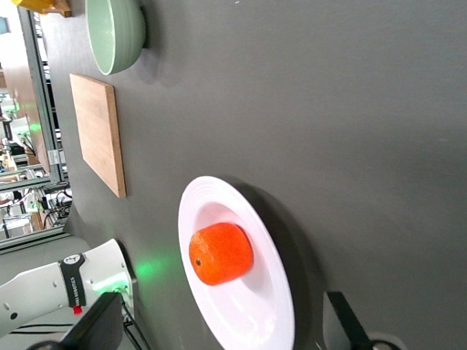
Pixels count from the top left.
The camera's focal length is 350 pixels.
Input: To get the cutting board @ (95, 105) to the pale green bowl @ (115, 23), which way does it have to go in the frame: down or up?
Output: up
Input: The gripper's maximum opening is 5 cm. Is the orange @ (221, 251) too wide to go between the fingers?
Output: yes
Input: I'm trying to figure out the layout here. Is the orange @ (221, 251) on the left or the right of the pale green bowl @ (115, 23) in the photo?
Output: right
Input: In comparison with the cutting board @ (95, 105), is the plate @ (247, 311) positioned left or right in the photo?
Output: right
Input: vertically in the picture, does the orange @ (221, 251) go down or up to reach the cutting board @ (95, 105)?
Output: up
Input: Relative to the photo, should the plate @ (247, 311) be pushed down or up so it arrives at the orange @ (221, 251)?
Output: up
